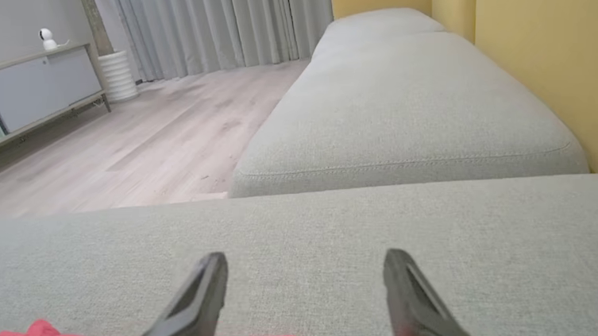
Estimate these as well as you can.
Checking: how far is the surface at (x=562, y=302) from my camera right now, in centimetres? 23.5 centimetres.
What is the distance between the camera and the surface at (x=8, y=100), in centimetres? 219.8 centimetres.
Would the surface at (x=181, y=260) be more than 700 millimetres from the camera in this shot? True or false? False.
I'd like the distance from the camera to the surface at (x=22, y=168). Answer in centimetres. 210.7 centimetres.
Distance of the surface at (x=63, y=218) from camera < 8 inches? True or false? False.
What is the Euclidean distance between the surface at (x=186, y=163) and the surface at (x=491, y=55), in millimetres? 1228 millimetres.
